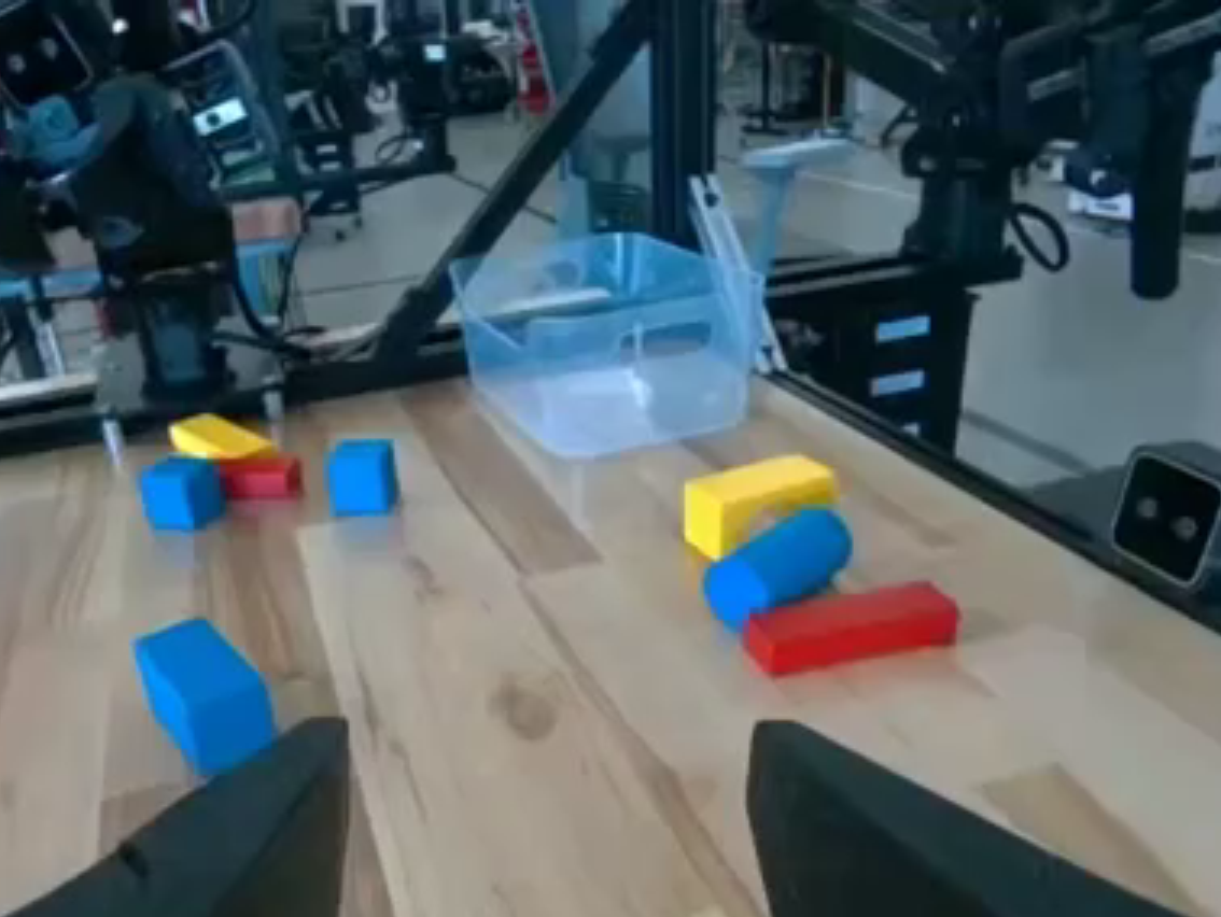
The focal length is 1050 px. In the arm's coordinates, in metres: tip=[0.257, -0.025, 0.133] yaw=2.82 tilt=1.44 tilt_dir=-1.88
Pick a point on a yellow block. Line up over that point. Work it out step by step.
Yellow block: at (776, 485)
Spot straight below the gripper: below the image
Offset right in the image ≈ 0.111 m
Offset up in the image ≈ 0.345 m
Image right, in the arm's axes = (cos(yaw), sin(yaw)) = (cos(2.82), sin(2.82)) = (-0.949, 0.316)
Image up, in the arm's axes = (-sin(yaw), cos(yaw)) = (-0.316, -0.949)
Move = offset right * image right + offset up * image up = 0.111 * (-0.949, 0.316) + 0.345 * (-0.316, -0.949) = (-0.214, -0.292) m
New position = tip + move = (0.257, -0.025) + (-0.214, -0.292) = (0.043, -0.317) m
Length of the move = sqrt((-0.214)^2 + (-0.292)^2) = 0.362 m
Lined up before moving (within 0.02 m)? 0.362 >= 0.02, so no
